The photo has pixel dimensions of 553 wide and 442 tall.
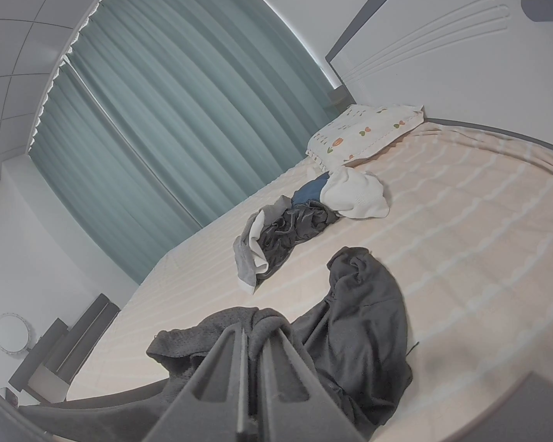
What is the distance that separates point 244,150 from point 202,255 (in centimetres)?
99.5

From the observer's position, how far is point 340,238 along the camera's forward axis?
0.48m

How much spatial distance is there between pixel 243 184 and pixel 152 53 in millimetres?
1443

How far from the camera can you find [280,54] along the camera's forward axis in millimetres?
1275

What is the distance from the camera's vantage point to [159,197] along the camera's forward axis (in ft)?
5.99

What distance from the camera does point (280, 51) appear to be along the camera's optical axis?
49.79 inches

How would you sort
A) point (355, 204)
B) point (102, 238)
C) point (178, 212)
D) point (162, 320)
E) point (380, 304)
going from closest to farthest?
point (380, 304), point (355, 204), point (162, 320), point (178, 212), point (102, 238)

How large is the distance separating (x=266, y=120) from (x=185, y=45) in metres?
0.94

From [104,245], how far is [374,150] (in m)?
3.17

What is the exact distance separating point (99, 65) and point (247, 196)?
200.3cm

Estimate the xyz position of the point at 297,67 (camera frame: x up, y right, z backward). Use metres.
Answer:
(1.173, 0.193, -1.332)

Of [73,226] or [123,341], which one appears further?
[73,226]

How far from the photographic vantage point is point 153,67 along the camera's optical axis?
1.25 metres

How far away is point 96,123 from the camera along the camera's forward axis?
1.42 metres

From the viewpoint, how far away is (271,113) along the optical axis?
149.2 centimetres

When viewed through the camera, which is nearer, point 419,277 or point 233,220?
point 419,277

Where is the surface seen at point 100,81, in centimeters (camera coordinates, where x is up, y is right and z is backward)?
(138.3, -163.9, -122.5)

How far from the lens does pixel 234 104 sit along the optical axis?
1444mm

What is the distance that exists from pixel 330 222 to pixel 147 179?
6.214 feet

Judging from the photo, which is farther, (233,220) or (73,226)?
(73,226)

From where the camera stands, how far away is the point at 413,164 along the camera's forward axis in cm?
50.9

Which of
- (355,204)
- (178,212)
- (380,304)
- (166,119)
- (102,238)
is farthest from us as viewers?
(102,238)

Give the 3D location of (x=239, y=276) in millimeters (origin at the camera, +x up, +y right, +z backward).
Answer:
(-165, -106, -572)
